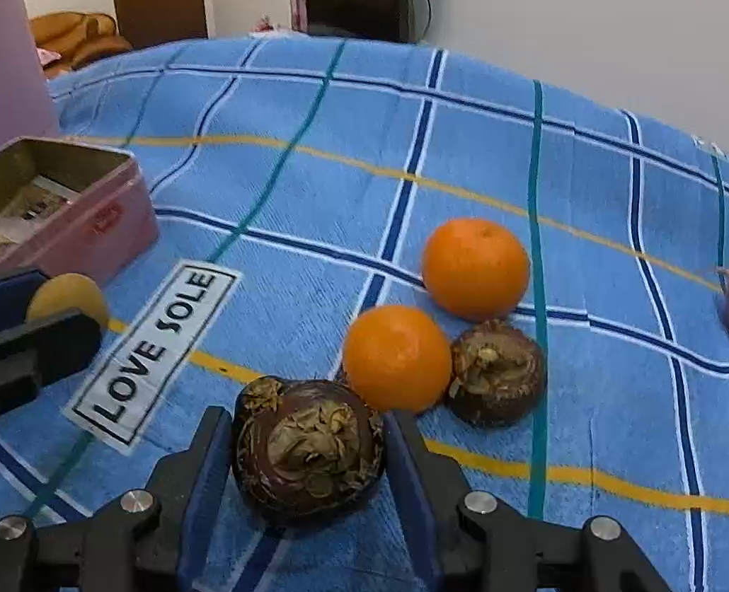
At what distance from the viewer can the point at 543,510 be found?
0.396ft

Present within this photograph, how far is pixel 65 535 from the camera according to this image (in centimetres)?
5.9

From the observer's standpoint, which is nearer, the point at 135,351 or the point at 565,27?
the point at 135,351

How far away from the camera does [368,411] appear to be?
116 mm

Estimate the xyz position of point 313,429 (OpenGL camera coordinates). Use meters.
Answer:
(-0.012, -0.033, -0.103)

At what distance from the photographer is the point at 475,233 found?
0.174 m

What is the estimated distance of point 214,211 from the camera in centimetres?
22.9

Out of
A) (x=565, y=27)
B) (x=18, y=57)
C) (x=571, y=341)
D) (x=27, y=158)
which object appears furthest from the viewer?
(x=565, y=27)

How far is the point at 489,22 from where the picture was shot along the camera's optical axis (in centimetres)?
125.0

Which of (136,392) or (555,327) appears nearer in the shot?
(136,392)

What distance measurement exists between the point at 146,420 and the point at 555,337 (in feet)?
0.549

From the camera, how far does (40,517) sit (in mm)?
101

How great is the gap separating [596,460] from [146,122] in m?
0.371

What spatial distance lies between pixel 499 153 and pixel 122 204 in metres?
0.223

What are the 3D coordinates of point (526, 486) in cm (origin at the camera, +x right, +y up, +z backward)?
(5.6, -6.2, -12.8)

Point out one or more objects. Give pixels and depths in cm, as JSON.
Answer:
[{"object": "blue cloth", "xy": [300, 187], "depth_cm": 24.1}, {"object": "mangosteen", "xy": [308, 460], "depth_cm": 9.9}]

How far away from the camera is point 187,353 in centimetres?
15.8

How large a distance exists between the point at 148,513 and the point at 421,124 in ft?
0.885
